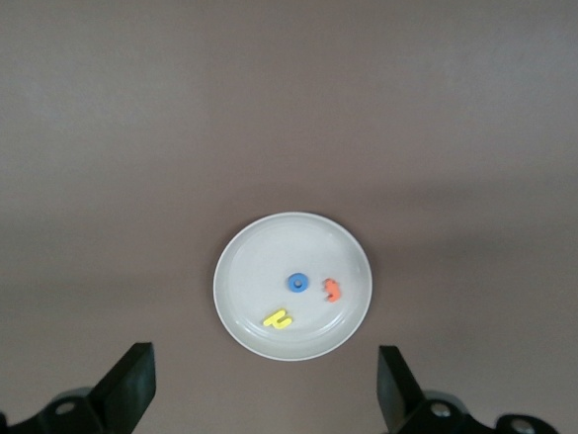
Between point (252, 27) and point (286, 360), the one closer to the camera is point (252, 27).
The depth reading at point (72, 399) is 11.4 centimeters.
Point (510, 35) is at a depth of 44.6 centimeters.
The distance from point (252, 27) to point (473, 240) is 38.4 centimeters.
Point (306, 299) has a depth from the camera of 50.6 centimeters.
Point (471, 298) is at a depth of 51.5 centimeters.
